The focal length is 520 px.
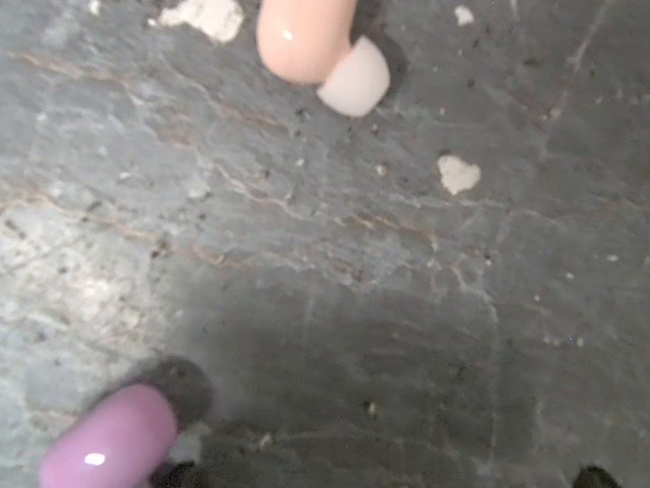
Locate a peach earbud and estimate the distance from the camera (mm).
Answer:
[308,5], 77 mm

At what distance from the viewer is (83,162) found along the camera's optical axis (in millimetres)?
96

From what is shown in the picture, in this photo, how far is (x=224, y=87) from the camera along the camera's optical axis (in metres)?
0.093

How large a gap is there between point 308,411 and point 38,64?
7.5cm

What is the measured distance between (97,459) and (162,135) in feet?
0.168

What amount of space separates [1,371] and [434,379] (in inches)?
3.08

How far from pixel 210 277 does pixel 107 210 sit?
21 millimetres

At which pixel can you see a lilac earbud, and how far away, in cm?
[108,451], 9.4 cm

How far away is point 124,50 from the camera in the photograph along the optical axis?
3.62 inches

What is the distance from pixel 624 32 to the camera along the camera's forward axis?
3.54 inches

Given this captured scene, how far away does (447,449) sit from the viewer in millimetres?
107

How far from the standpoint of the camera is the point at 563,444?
0.106m

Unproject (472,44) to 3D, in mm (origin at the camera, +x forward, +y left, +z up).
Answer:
(91, -27, 35)

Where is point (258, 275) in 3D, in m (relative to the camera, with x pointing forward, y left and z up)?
(0.099, 0.012, -0.005)

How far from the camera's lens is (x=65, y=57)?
92 mm

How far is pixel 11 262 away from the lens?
0.099m
